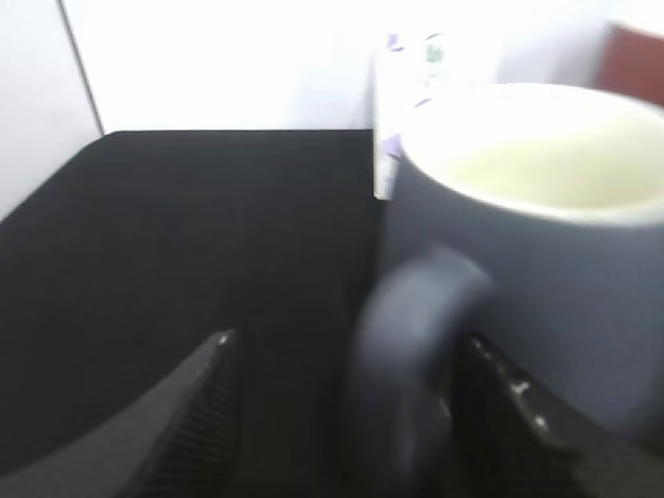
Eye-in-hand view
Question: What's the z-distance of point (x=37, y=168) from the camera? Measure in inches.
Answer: 12.2in

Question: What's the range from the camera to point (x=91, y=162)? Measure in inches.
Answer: 12.4in

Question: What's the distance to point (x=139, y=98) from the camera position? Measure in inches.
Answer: 13.7in

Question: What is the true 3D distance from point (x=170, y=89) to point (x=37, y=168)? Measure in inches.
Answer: 3.8in

